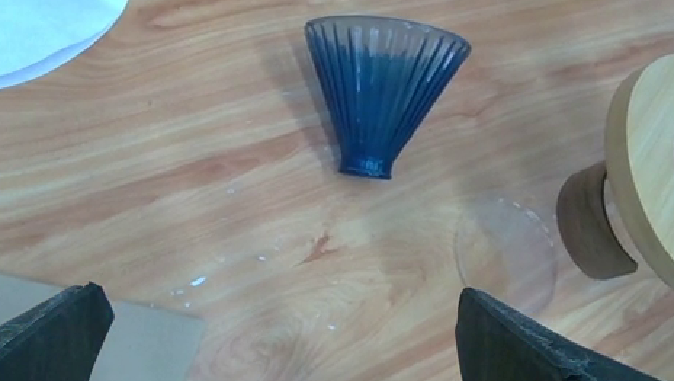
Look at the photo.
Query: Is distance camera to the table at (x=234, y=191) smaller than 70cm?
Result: yep
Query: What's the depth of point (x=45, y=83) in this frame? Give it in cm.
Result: 31.2
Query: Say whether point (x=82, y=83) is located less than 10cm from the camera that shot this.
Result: nope
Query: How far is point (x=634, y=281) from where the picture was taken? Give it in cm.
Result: 47.1
